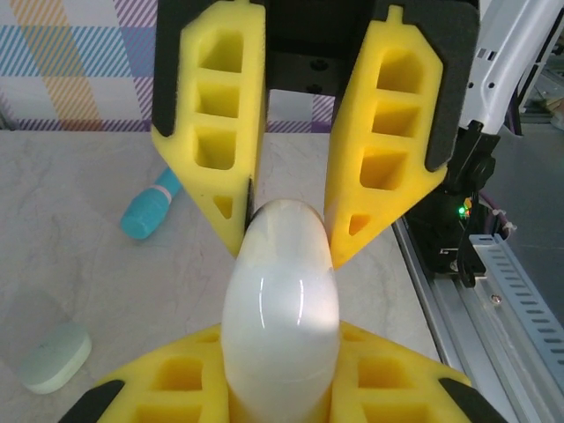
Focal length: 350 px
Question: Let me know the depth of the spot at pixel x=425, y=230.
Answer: 0.442 m.

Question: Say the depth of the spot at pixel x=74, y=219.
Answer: 0.463 m.

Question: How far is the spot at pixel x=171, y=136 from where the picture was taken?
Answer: 0.084 m.

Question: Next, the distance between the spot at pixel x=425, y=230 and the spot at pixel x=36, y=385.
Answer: 0.435 m.

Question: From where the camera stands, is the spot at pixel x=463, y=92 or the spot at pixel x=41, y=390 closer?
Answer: The spot at pixel x=463, y=92.

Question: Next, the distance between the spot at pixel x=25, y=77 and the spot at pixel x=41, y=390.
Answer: 0.629 m.

